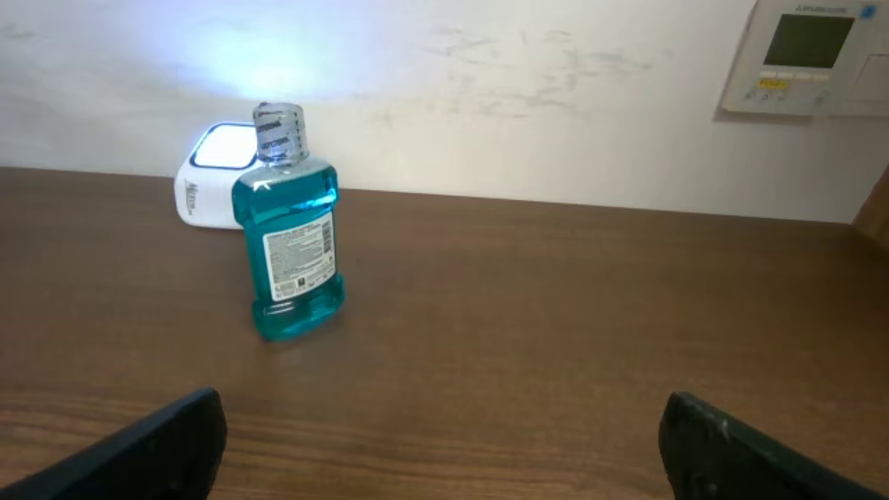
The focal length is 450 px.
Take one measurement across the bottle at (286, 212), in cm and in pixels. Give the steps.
True span ≈ 17.3 cm
Edges: (280, 105), (293, 336)
Span in pixels = √((293 - 280)² + (336 - 105)²) = 231 px
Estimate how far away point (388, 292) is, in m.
0.423
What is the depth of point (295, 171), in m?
0.309
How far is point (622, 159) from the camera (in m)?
0.612
